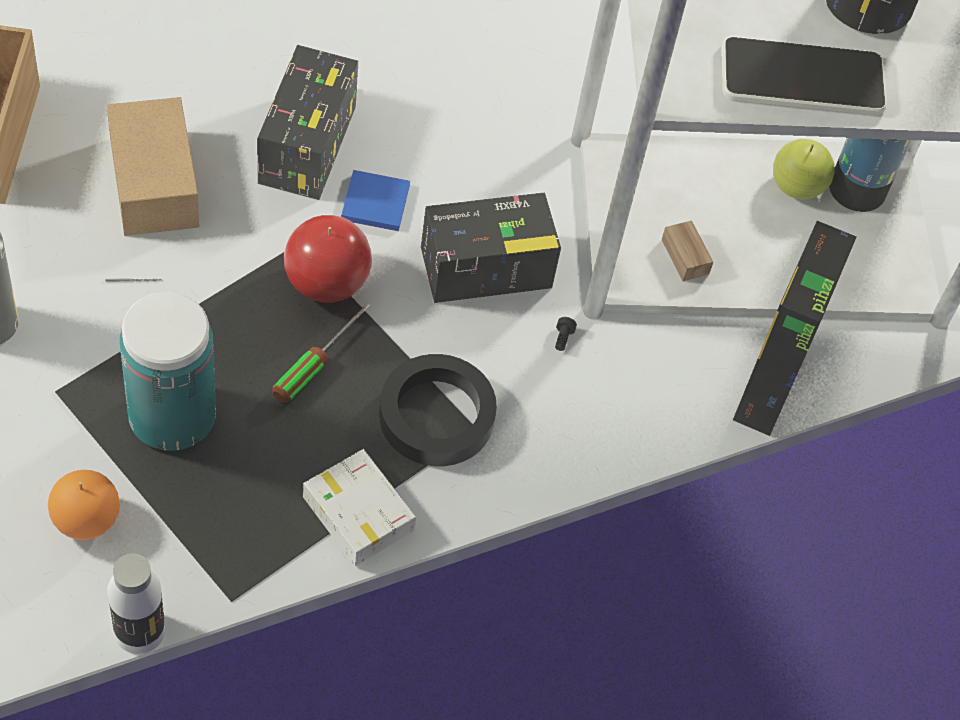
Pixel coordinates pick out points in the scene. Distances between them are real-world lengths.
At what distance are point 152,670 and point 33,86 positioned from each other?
85.6cm

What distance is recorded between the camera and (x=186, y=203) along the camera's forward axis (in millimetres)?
1817

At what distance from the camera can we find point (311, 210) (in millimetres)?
1879

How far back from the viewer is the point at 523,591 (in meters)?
2.54

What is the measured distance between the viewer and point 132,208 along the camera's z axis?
1806 mm

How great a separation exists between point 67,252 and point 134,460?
0.796 feet

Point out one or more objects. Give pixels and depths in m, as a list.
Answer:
- block [687,250]: 1.853 m
- box [359,507]: 1.671 m

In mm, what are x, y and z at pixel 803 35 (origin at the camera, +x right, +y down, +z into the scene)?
(286, -287, 1674)

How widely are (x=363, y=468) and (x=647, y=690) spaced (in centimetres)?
91.5

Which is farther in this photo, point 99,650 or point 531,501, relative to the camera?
point 531,501

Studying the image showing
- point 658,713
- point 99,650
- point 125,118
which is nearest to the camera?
point 99,650

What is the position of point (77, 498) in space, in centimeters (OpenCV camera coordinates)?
(-34.5, 11.9, 162.0)

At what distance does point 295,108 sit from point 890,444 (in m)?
1.22

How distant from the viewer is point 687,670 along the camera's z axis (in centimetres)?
250.1

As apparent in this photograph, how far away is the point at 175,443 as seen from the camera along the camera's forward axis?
1.70 meters

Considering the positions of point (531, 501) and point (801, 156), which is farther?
point (801, 156)

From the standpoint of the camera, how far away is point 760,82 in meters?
1.63

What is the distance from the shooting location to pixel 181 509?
1.68 m
